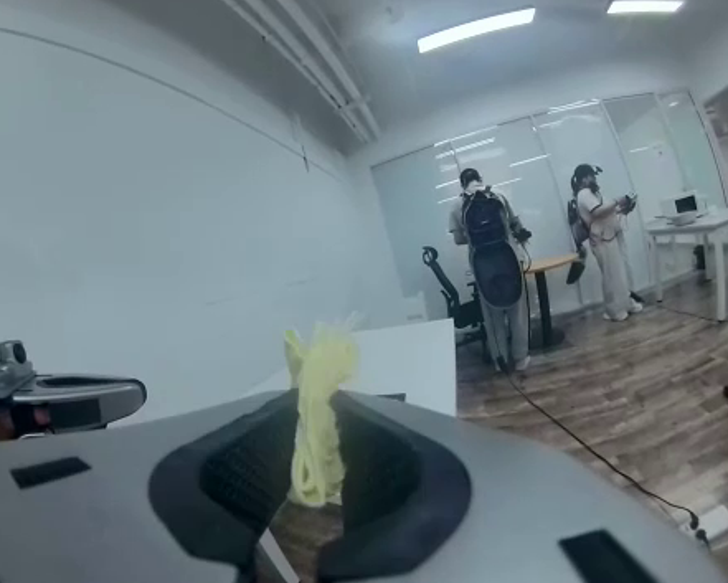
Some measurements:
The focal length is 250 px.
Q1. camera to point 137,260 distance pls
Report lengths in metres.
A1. 0.632 metres.

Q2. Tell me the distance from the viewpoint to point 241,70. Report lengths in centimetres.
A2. 124.8 centimetres.

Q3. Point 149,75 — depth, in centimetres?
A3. 62.3 centimetres.

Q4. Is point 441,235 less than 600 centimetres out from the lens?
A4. Yes.

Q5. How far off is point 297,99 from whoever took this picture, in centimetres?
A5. 198.3 centimetres.

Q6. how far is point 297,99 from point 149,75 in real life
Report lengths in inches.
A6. 65.8 inches.

